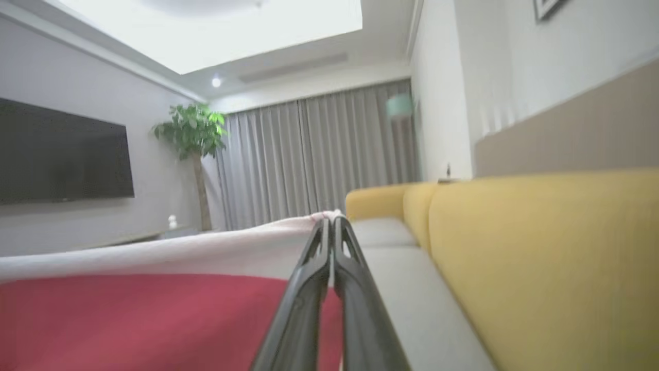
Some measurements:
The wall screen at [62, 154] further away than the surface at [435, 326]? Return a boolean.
true
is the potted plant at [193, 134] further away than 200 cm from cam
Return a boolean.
true
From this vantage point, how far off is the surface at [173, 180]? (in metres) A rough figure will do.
3.06 m
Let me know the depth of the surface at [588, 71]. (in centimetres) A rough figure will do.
89 cm
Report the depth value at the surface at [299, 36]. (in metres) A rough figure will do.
2.57 m
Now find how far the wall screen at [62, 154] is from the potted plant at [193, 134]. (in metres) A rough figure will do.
1.26 m
